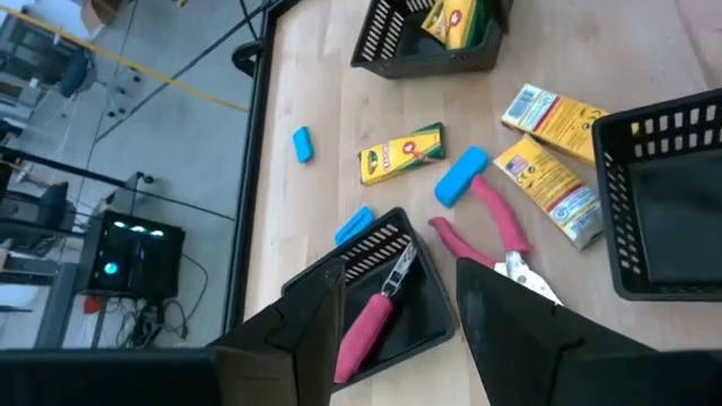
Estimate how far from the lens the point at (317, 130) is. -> The depth is 495 mm.
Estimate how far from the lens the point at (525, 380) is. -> The depth is 69 mm.
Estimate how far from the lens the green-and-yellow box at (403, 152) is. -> The depth is 375 mm.
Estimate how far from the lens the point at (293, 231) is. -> The depth is 467 mm.
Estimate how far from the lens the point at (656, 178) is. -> The depth is 245 mm.
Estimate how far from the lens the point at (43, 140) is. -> The depth is 4672 mm.
